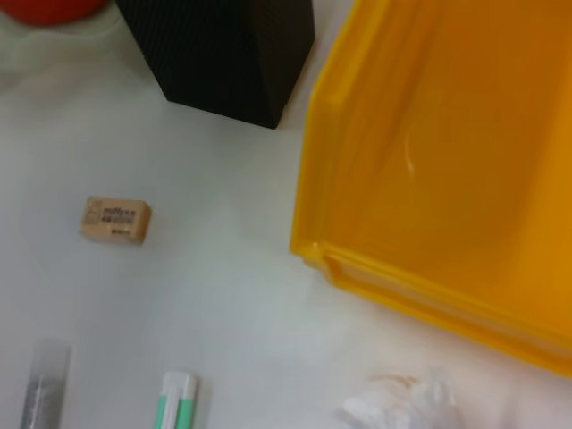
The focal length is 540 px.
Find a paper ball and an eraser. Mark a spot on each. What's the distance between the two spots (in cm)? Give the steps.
Paper ball: pixel (402, 412), depth ≈ 23.9 cm
Eraser: pixel (114, 219), depth ≈ 28.3 cm
Gap across the image ≈ 16.4 cm
Depth gap = 28.3 - 23.9 = 4.4 cm
Straight-line distance = √(gap across the image² + depth gap²) = √(16.4² + 4.4²) = 17.0 cm
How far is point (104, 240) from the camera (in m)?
0.292
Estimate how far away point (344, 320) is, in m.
0.264
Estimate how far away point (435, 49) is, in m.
0.318
